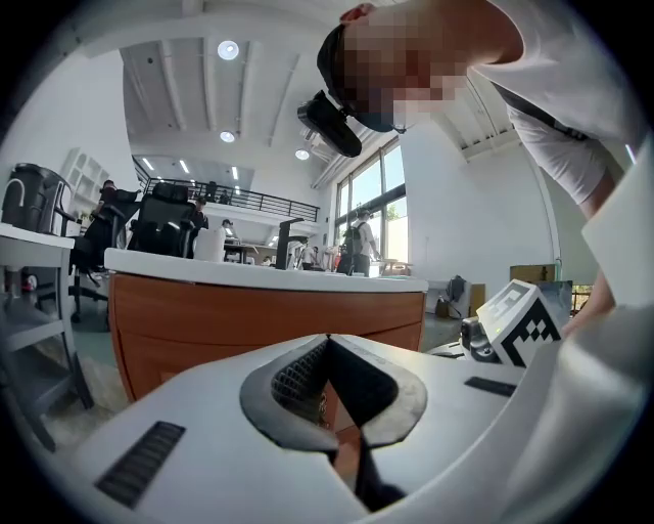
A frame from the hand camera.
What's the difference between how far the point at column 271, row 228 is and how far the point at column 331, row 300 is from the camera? 7.27 m
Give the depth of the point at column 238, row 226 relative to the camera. 6.84 m
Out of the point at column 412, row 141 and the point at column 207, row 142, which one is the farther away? the point at column 207, row 142
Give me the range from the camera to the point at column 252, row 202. 6.69 m
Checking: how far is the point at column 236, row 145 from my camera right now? 5.74 m
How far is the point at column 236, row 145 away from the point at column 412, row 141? 7.45 m
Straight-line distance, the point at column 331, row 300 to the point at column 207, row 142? 9.18 m
